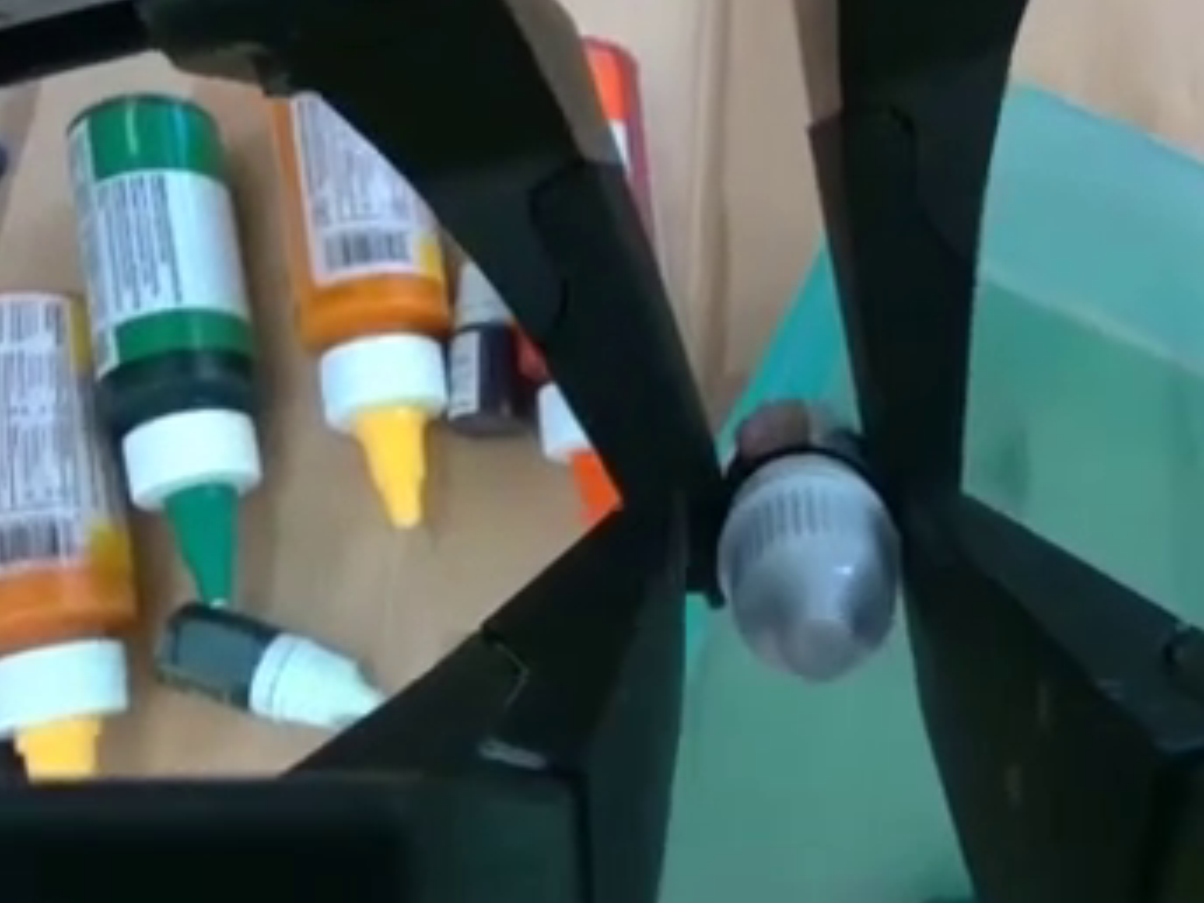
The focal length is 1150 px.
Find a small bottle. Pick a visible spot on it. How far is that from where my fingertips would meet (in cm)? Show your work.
Where the fingertips would meet: pixel (821, 553), depth ≈ 10.9 cm
Small bottle: pixel (159, 232), depth ≈ 26.0 cm
Ahead = object depth - fingertip depth = 26.0 - 10.9 = 15.1 cm
Right of the fingertips ≈ -13.7 cm
Down from the fingertips ≈ -4.7 cm
Total distance = √(ahead² + right² + down²) = √(15.1² + (-13.7)² + (-4.7)²) = 20.9 cm
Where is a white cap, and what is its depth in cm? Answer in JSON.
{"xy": [197, 446], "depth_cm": 24.8}
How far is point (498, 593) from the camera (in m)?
0.26
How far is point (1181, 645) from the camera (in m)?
0.07
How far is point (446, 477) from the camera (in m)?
0.27
